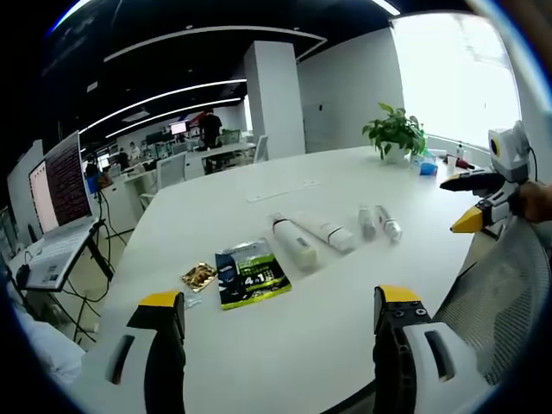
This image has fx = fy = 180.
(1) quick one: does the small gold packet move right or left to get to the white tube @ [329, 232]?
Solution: right
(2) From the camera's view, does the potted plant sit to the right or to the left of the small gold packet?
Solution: right
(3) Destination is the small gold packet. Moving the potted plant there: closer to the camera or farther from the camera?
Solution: closer
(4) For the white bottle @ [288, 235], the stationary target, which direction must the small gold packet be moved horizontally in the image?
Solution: right
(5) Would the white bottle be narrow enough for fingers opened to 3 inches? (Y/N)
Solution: Y
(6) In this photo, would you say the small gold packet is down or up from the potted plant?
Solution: down
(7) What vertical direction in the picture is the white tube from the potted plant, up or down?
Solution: down
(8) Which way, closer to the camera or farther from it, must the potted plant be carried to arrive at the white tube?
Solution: closer
